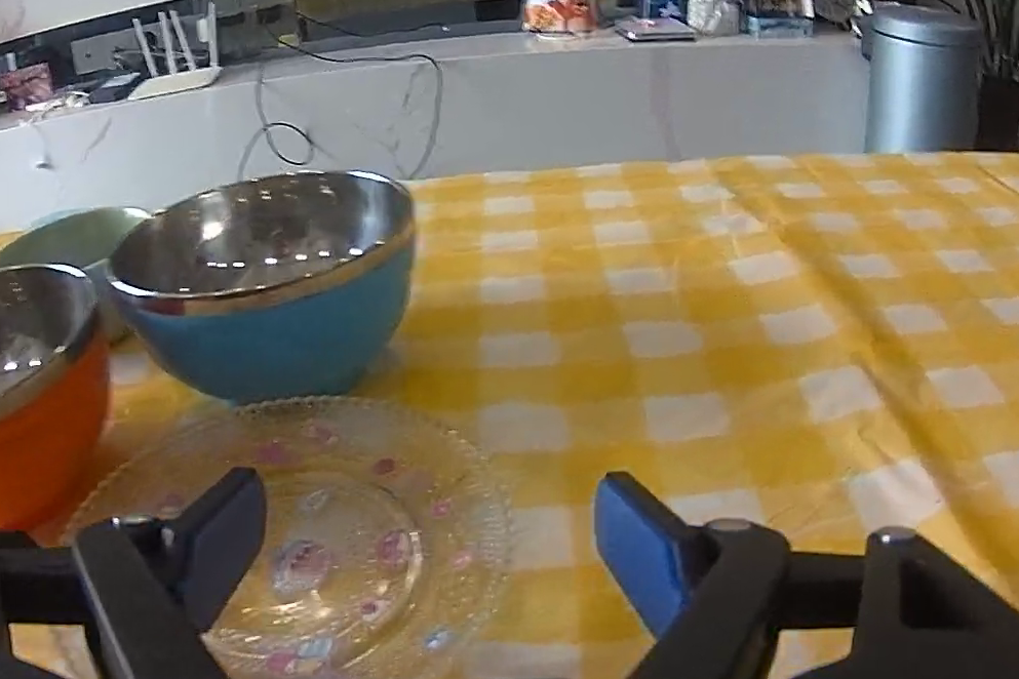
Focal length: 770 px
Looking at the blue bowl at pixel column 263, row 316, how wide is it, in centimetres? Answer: The blue bowl at pixel column 263, row 316: about 11.5cm.
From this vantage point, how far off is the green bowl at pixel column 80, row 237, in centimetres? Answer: It's about 42.5cm away.
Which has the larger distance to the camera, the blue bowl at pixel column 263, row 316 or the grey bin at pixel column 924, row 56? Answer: The grey bin is more distant.
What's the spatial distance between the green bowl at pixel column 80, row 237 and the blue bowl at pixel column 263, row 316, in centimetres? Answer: Around 21.9cm.
